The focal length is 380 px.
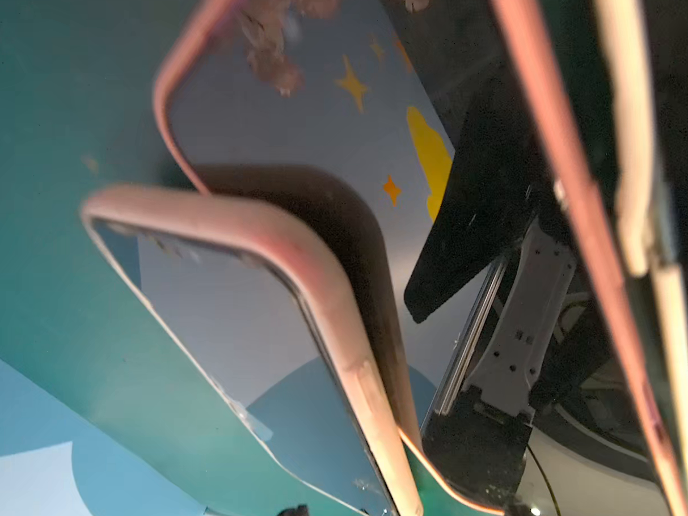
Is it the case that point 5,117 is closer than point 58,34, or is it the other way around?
point 58,34

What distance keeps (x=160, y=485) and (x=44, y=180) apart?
1.254ft

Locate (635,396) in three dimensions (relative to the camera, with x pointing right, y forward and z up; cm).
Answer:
(6.1, 6.9, -2.7)

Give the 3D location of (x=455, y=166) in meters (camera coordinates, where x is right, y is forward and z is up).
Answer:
(0.019, 0.062, 0.014)

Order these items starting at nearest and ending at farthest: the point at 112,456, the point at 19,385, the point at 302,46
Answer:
1. the point at 302,46
2. the point at 19,385
3. the point at 112,456

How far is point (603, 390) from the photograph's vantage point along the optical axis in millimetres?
72

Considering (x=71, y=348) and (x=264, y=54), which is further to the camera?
(x=71, y=348)

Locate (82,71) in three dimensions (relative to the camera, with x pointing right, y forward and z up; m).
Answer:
(-0.059, 0.104, 0.040)

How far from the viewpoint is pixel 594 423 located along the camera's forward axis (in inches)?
3.12

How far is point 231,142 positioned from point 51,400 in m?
0.41

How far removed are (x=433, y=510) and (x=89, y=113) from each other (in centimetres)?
19.9

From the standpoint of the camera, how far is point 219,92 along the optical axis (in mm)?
80

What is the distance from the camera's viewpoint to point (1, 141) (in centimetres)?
14.6

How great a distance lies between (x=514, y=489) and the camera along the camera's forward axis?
0.367 feet

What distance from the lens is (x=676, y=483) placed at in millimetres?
77

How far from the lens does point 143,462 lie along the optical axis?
417mm

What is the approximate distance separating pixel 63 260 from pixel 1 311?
0.14 meters

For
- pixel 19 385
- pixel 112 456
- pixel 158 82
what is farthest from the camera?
pixel 112 456

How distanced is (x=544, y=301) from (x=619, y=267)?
0.01m

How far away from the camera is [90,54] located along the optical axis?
0.10 m

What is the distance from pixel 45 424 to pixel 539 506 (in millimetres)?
429

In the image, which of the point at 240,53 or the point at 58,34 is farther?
the point at 58,34

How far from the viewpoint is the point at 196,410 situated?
0.798 feet
